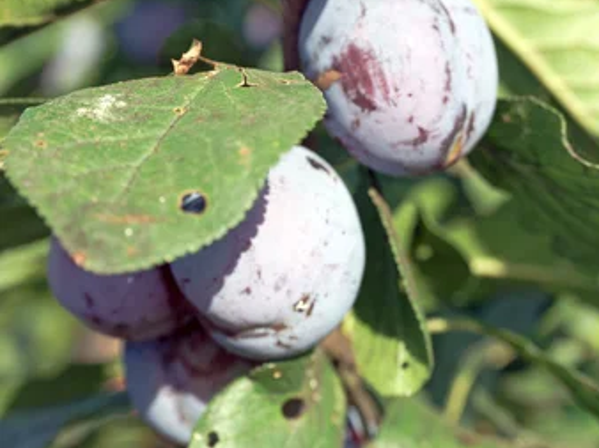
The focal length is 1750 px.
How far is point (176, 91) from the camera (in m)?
0.291
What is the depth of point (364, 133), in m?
0.326
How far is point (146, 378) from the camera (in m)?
0.360
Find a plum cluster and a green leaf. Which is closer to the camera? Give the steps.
Plum cluster: pixel (355, 46), depth ≈ 32.1 cm
Green leaf: pixel (387, 310), depth ≈ 35.7 cm
Compare the depths: 32.1 < 35.7
Closer: plum cluster
